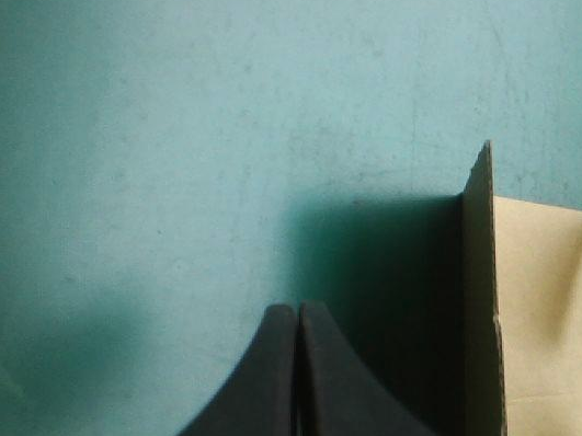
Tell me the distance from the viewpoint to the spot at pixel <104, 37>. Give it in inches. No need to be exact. 9 inches
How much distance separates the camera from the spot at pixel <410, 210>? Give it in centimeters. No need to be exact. 28 centimeters
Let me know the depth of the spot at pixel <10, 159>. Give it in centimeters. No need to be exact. 20 centimeters
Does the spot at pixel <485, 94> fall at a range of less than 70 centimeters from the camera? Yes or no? yes
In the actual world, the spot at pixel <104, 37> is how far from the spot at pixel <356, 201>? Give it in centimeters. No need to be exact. 13 centimeters
